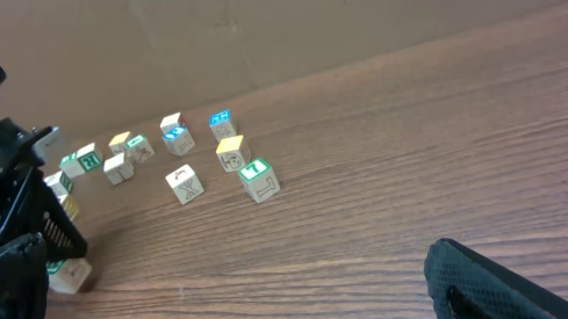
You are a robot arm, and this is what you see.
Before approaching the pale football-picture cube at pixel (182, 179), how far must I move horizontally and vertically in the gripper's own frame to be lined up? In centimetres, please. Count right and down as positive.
(-7.6, 17.1)
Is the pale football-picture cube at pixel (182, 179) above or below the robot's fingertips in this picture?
above
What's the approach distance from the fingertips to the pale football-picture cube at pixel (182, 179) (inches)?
11.5
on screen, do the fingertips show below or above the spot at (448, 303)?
above
